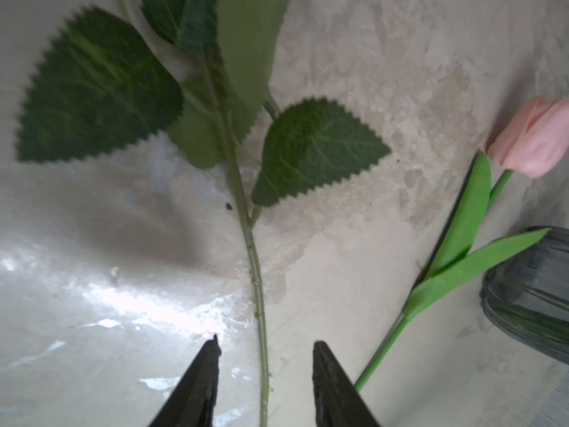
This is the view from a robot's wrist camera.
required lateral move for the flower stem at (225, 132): left
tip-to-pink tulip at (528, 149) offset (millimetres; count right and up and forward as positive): 155, 54, 87
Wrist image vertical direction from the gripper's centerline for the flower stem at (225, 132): up
